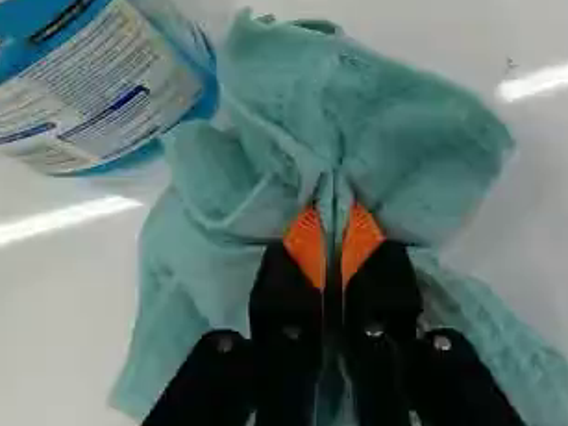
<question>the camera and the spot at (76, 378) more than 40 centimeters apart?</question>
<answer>No</answer>
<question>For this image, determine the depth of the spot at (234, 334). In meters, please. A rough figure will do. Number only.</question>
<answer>0.13</answer>
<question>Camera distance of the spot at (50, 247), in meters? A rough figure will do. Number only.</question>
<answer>0.26</answer>
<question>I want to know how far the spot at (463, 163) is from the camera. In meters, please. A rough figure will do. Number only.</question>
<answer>0.16</answer>
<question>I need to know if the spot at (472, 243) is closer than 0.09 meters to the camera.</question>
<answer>No</answer>
